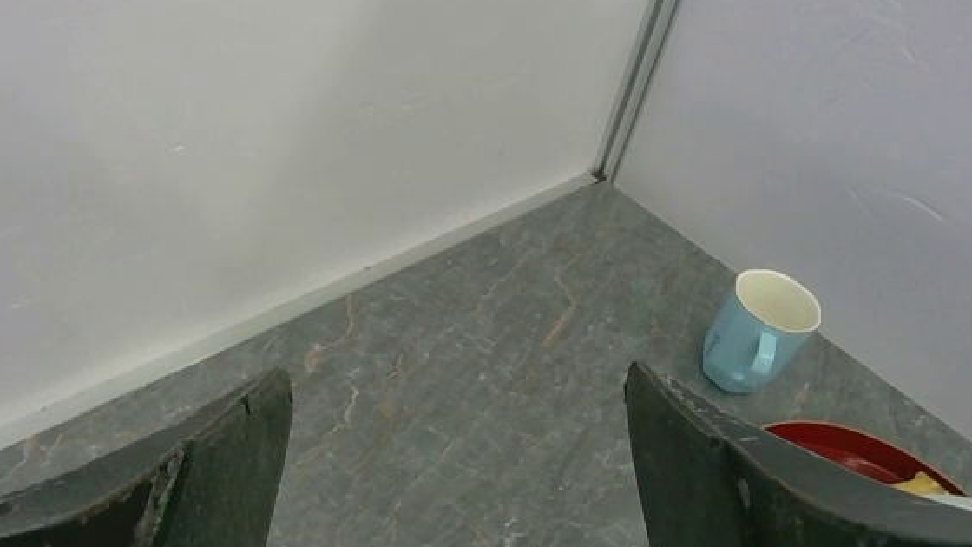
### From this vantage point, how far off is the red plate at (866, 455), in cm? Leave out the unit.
64.7

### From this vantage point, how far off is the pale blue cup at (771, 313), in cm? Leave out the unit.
65.6

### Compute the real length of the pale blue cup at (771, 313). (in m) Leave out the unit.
0.125

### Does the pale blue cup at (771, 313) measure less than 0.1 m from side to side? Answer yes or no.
yes

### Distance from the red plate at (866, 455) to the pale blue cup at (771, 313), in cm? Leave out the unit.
16.3

